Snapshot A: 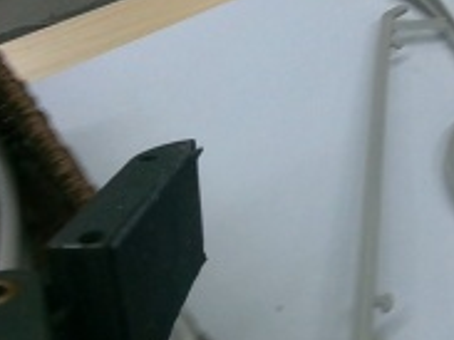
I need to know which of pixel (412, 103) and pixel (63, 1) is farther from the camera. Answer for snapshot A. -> Of pixel (412, 103) and pixel (63, 1), the more distant from the viewpoint is pixel (63, 1).
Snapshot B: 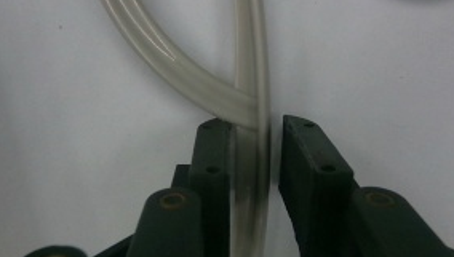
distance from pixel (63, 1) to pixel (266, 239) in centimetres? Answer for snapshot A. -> Pixel (63, 1) and pixel (266, 239) sit about 164.0 centimeters from each other.
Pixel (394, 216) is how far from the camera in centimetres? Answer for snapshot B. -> The camera is separated from pixel (394, 216) by 6.4 centimeters.
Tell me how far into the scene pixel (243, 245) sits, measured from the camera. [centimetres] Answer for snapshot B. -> The z-distance from the camera to pixel (243, 245) is 9.4 centimeters.
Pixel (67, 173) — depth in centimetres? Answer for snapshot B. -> Pixel (67, 173) has a depth from the camera of 11.2 centimeters.
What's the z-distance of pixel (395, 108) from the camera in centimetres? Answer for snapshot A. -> Pixel (395, 108) lies at roughly 38.6 centimeters from the camera.
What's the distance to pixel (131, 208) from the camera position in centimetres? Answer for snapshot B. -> The photo places pixel (131, 208) at a depth of 11.3 centimeters.
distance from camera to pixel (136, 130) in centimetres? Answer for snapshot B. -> Looking through the camera, pixel (136, 130) is about 11.1 centimeters away.
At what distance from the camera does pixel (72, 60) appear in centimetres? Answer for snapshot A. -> The depth of pixel (72, 60) is 48.8 centimeters.
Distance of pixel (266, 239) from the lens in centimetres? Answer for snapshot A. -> Relative to the camera, pixel (266, 239) sits at a depth of 32.8 centimeters.
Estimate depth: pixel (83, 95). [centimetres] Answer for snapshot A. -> The distance between the lens and pixel (83, 95) is 42.9 centimeters.
